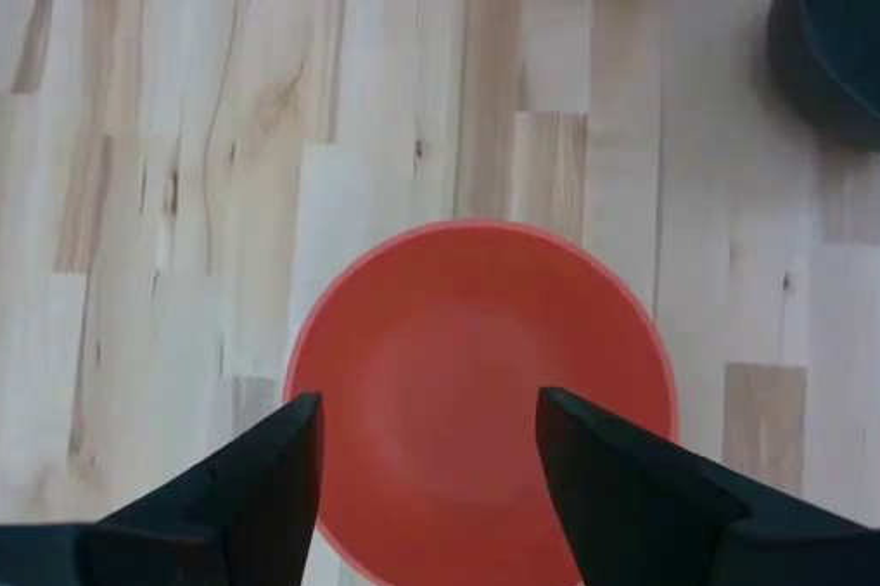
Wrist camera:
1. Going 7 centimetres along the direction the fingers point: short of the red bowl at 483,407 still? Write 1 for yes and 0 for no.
1
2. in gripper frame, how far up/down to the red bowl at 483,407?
down 9.1 centimetres
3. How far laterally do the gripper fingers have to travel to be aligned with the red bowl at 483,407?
right 4.6 centimetres
